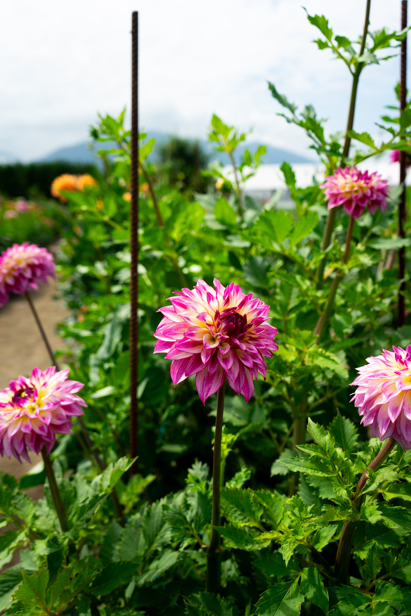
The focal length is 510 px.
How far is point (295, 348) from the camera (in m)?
0.77
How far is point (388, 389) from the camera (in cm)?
47.7
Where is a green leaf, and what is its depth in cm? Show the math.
Pixel: (307, 467)
Endpoints: (281, 461), (334, 473)
Size in the image = sqrt((334 - 281)**2 + (473 - 461)**2) = 54 px
Real size ~ 6.0 cm
Depth = focal length * real size / size in the image = 510 * 6.0 / 54 = 56.7 cm
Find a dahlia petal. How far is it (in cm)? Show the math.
Pixel: (209, 382)
Endpoints: (198, 395), (222, 368)
Size in the image = sqrt((222 - 198)**2 + (395 - 368)**2) = 36 px
Real size ~ 3.6 cm
Depth = focal length * real size / size in the image = 510 * 3.6 / 36 = 51.0 cm
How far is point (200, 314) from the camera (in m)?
0.51
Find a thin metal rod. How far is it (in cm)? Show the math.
Pixel: (133, 240)
Endpoints: (133, 473), (137, 11)
Size in the image = sqrt((137 - 133)**2 + (473 - 11)**2) = 462 px
Real size ~ 79.5 cm
Depth = focal length * real size / size in the image = 510 * 79.5 / 462 = 87.8 cm
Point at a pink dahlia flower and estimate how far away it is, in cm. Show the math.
Pixel: (215, 337)
Endpoints: (159, 310), (265, 361)
Size in the image = sqrt((265 - 159)**2 + (361 - 310)**2) = 118 px
Real size ~ 12.0 cm
Depth = focal length * real size / size in the image = 510 * 12.0 / 118 = 51.9 cm
